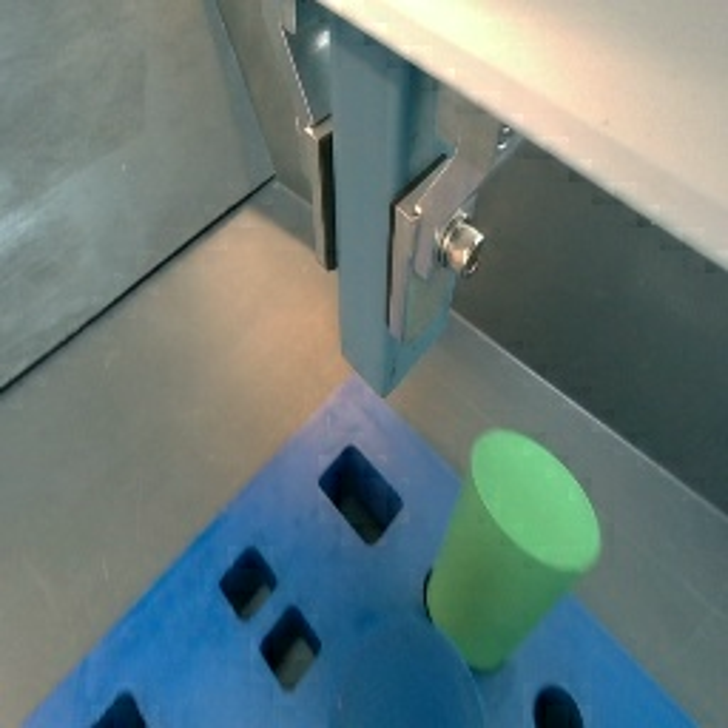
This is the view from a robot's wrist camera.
Quick one: how much further out is the spot at pixel x=445, y=501 than the spot at pixel x=416, y=675?
Answer:
Roughly 0.133 metres.
The spot at pixel x=297, y=169 further away than the spot at pixel x=373, y=700? Answer yes or no.
Answer:
Yes.
Compute the depth of the spot at pixel x=177, y=109 in camera coordinates.
Answer:
Roughly 0.414 metres.
What's the camera's distance to the spot at pixel x=595, y=581?
Answer:
Roughly 0.279 metres.
